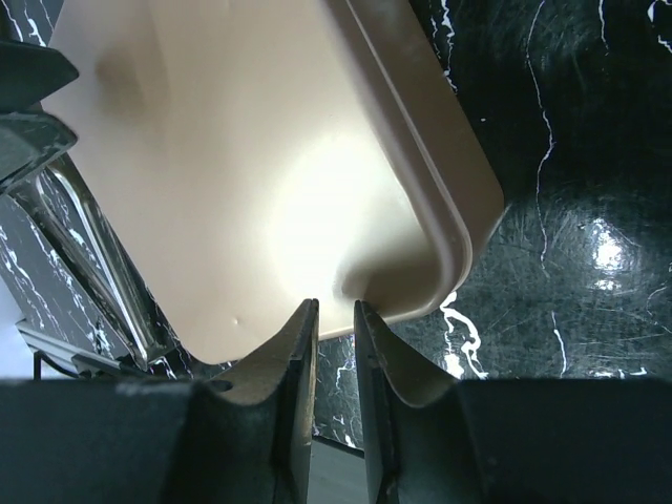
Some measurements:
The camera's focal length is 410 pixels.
- For this image, determine the depth of pixel (455, 335). Report lengths in centimeters.
- Pixel (455, 335) sits about 22.6 centimeters away.
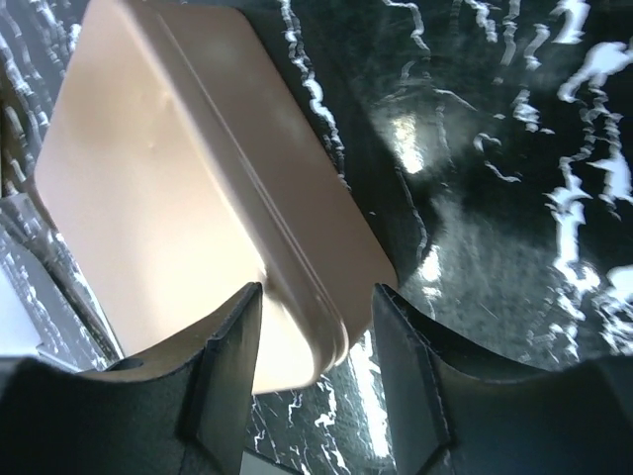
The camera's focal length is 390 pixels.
- For this image, determine the depth of pixel (483, 158). Report lengths in centimeters.
- Pixel (483, 158) sits about 15.5 centimeters away.
